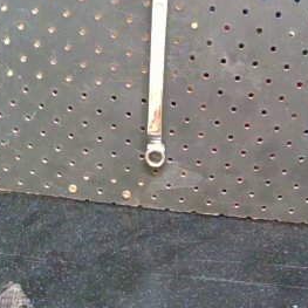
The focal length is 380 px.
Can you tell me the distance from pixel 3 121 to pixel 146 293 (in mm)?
204

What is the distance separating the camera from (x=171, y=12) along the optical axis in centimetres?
30.2

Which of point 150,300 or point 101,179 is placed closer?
point 150,300

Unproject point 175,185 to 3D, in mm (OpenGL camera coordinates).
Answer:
(21, -30, -357)

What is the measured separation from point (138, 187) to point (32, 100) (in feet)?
0.404

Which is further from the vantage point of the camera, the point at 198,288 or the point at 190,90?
the point at 190,90

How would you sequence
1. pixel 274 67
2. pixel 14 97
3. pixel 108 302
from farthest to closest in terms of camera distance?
pixel 14 97
pixel 274 67
pixel 108 302

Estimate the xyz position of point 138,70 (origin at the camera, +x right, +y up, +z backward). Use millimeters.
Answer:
(-12, 70, -324)

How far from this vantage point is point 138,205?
1.218 feet

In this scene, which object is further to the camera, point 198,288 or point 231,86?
point 231,86

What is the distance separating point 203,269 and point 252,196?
0.089 meters

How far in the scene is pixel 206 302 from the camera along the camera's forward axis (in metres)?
0.271

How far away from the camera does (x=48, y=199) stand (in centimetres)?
37.9

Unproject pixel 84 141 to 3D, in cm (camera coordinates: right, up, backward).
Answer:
(-6.1, 1.2, -35.7)

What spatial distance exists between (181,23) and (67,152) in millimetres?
157

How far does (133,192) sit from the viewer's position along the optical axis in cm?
36.7

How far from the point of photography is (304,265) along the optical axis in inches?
11.86

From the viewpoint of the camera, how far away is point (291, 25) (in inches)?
11.35

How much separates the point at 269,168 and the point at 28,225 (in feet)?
0.723

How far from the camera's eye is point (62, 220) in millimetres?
352

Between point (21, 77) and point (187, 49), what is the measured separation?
14.7cm

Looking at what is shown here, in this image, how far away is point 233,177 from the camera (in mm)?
343

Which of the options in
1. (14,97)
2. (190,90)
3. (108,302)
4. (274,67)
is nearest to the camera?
(108,302)
